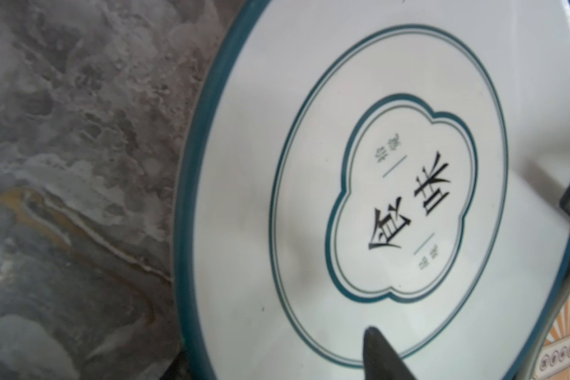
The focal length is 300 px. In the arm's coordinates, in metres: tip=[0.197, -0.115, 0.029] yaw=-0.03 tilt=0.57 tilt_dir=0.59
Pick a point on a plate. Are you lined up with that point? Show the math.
Plate: pixel (386, 145)
Where the gripper would land: (282, 334)
Gap right in the picture: about 0.047 m
Gap up in the picture: about 0.055 m
Picture right, in the arm's axes = (cos(yaw), sin(yaw)) = (cos(-0.03), sin(-0.03)) = (1.000, -0.030)
Picture up, in the arm's axes = (-sin(yaw), cos(yaw)) = (0.030, 1.000)
Move = gap right * picture right + gap up * picture up = 0.047 * (1.000, -0.030) + 0.055 * (0.030, 1.000) = (0.049, 0.054) m
Goal = tip + move = (0.197, -0.115) + (0.049, 0.054) = (0.246, -0.061) m
Distance to move = sqrt(0.049^2 + 0.054^2) = 0.073 m
Lined up (within 0.02 m)? 0.073 >= 0.02, so no
